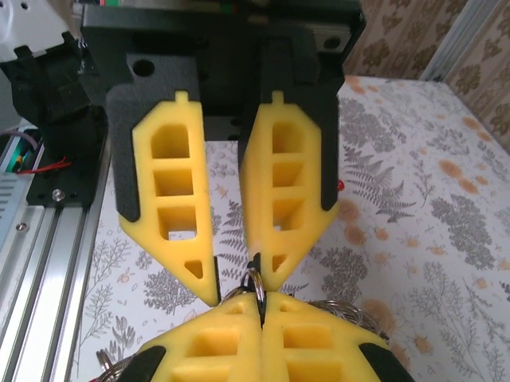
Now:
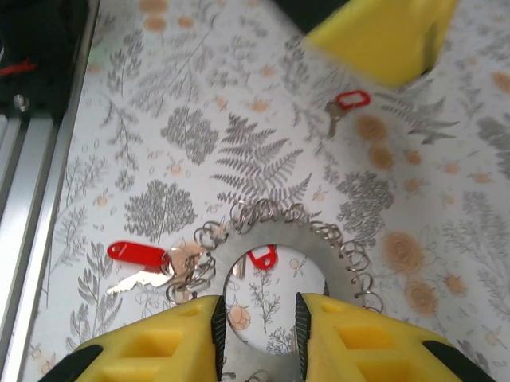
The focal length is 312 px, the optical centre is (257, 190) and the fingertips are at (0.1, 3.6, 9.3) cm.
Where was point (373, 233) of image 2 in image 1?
[352, 301]
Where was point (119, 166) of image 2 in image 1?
[138, 248]
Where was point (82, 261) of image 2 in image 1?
[108, 333]
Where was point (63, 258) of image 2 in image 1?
[92, 331]
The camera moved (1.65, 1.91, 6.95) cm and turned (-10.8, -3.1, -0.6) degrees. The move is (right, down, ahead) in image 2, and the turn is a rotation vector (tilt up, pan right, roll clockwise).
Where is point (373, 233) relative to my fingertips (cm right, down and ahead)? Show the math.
In image 1: (352, 301)
Lens distortion: small
Corrected for the turn = (352, 301) rotated by (10.8, 3.1, 0.6) degrees = (365, 241)
Shift in x = 365 - 373 = -8 px, too small to triangulate
Depth by eye ≈ 29.6 cm
Right of the camera = (x - centre x) * depth / focal length = (373 - 257) * 29.6 / 312 = 11.0 cm
Down from the camera = (y - centre y) * depth / focal length = (233 - 190) * 29.6 / 312 = 4.1 cm
Offset = (right, down, depth) - fingertips = (11.0, 4.1, 29.6) - (0.1, 3.6, 9.3) = (10.9, 0.5, 20.3) cm
Would the fingertips close on that exact spot? no
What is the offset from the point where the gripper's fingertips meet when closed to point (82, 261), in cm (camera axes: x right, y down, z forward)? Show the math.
In image 1: (108, 333)
Lens distortion: small
Corrected for the turn = (108, 333) rotated by (10.8, 3.1, 0.6) degrees = (136, 263)
Shift in x = 136 - 82 = 54 px
Pixels from centre = 136 - 257 = -121 px
Depth = (focal length * move right - pixels from centre * move ahead) / shift = (312 * 1.65 - (-121) * 6.95) / 54 = (514.8 - (-840.95)) / 54 = 1355.75 / 54 = 25.1 cm
Right of the camera ≈ -14.2 cm
Down from the camera ≈ 5.8 cm
Offset = (right, down, depth) - fingertips = (-14.2, 5.8, 25.1) - (0.1, 3.6, 9.3) = (-14.3, 2.2, 15.8) cm
Would the fingertips close on that exact spot? no
